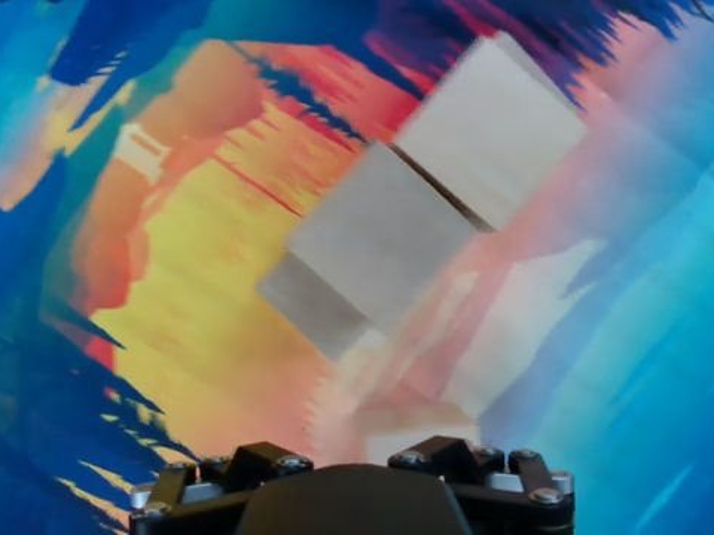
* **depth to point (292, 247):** 0.278 meters
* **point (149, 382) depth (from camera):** 0.390 meters
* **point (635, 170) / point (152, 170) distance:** 0.292 meters
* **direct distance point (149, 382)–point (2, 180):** 0.140 meters
